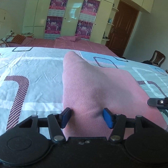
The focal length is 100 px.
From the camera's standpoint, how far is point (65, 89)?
0.17 m

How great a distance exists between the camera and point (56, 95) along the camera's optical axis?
212 mm

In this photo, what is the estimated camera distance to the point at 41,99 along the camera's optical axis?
0.19m

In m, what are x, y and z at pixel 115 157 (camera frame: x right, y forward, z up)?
(0.018, 0.040, -0.041)

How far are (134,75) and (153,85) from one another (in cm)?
11.1

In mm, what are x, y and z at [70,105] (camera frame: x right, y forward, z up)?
(-21, 148, -33)

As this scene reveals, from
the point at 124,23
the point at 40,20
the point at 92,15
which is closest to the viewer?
the point at 40,20

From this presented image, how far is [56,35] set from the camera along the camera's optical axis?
2.04 m

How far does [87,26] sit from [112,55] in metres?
1.30

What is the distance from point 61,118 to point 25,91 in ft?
0.50

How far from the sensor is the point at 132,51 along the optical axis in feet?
9.50

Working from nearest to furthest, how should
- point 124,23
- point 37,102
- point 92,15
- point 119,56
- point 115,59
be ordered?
point 37,102 < point 115,59 < point 92,15 < point 124,23 < point 119,56

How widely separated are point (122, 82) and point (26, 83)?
254 mm

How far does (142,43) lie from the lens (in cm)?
244.6

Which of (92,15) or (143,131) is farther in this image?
(92,15)

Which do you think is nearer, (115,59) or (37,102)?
(37,102)

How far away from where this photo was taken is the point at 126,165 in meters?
0.03

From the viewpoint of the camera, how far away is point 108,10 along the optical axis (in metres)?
1.84

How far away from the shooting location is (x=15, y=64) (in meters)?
0.27

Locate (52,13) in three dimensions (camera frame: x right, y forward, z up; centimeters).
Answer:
(-73.5, 169.1, 161.6)

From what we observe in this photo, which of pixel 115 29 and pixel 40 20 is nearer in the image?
pixel 40 20

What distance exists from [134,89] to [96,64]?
0.20 m

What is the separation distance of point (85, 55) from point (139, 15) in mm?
3519
